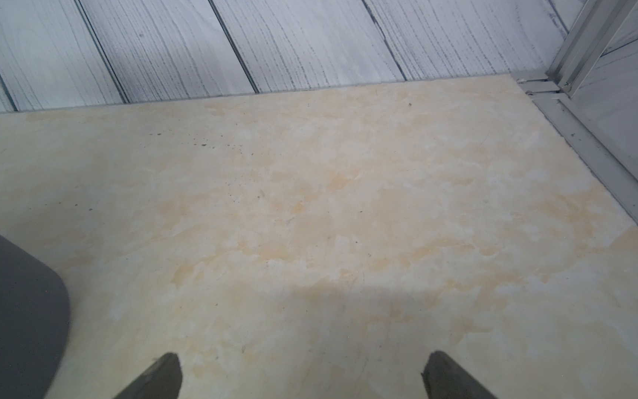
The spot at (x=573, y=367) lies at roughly 14.3 cm from the camera.
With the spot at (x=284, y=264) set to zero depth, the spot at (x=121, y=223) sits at 3.1 cm.
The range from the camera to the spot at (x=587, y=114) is 29.8 cm.
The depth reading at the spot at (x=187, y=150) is 27.7 cm.
